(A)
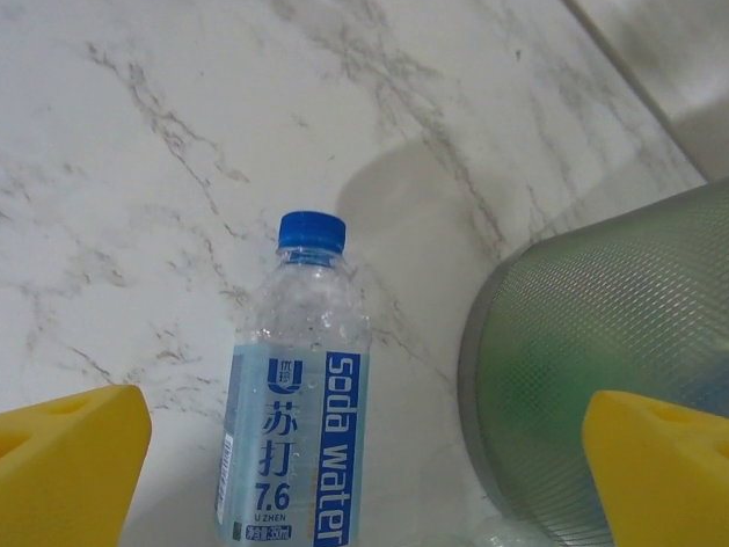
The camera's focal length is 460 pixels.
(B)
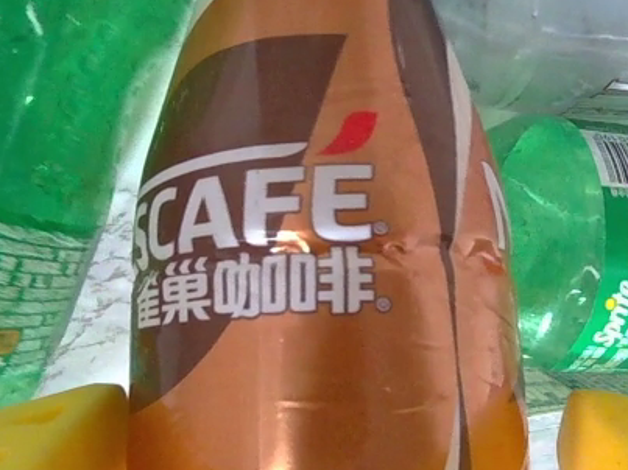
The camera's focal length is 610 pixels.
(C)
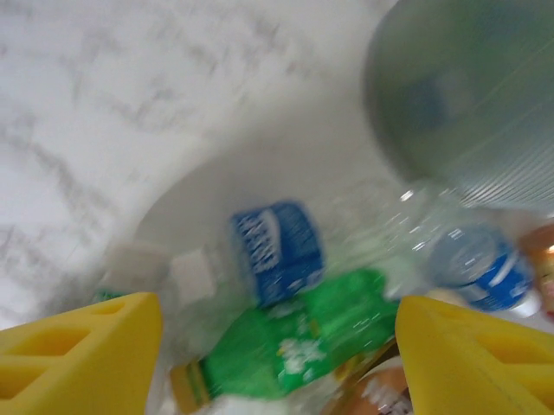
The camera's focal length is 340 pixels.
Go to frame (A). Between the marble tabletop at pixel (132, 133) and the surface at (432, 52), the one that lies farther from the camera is the surface at (432, 52).
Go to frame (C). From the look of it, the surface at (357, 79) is 295 mm from the camera.
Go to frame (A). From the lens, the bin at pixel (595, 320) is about 206 mm away.
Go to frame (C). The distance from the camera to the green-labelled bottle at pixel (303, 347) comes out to 208 mm.
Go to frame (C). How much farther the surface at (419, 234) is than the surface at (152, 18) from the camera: 67 mm.
